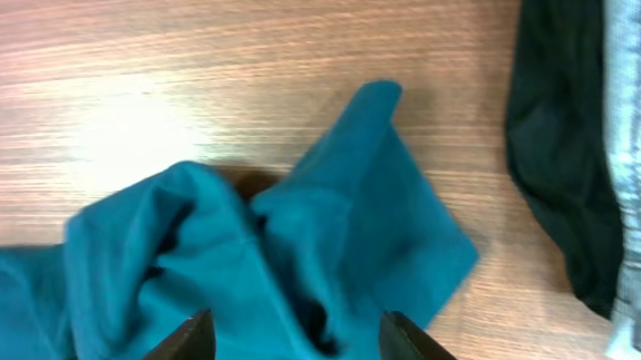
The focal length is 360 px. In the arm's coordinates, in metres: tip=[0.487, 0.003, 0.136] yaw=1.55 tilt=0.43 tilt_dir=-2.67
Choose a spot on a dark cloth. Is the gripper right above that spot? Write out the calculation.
Dark cloth: at (555, 109)
Going straight down, the gripper lands at: (350, 241)
Gap right in the image ~ 0.103 m
Gap up in the image ~ 0.072 m
Image right, in the arm's axes = (cos(yaw), sin(yaw)) = (cos(1.55), sin(1.55)) = (0.021, 1.000)
Image up, in the arm's axes = (-sin(yaw), cos(yaw)) = (-1.000, 0.021)
Move = gap right * image right + gap up * image up = 0.103 * (0.021, 1.000) + 0.072 * (-1.000, 0.021) = (-0.070, 0.105) m
Target = tip + move = (0.487, 0.003) + (-0.070, 0.105) = (0.417, 0.108) m
Distance to move = sqrt((-0.070)**2 + 0.105**2) = 0.126 m
Lined up (within 0.02 m)? 0.126 >= 0.02, so no
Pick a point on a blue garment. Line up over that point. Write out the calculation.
Blue garment: at (128, 266)
Going straight down, the gripper lands at: (350, 241)
Gap right in the image ~ -0.138 m
Gap up in the image ~ -0.020 m
Image right, in the arm's axes = (cos(yaw), sin(yaw)) = (cos(1.55), sin(1.55)) = (0.021, 1.000)
Image up, in the arm's axes = (-sin(yaw), cos(yaw)) = (-1.000, 0.021)
Move = gap right * image right + gap up * image up = -0.138 * (0.021, 1.000) + (-0.020) * (-1.000, 0.021) = (0.017, -0.138) m
Target = tip + move = (0.487, 0.003) + (0.017, -0.138) = (0.504, -0.135) m
Distance to move = sqrt(0.017**2 + (-0.138)**2) = 0.139 m
Already lined up (within 0.02 m)? 0.139 >= 0.02, so no
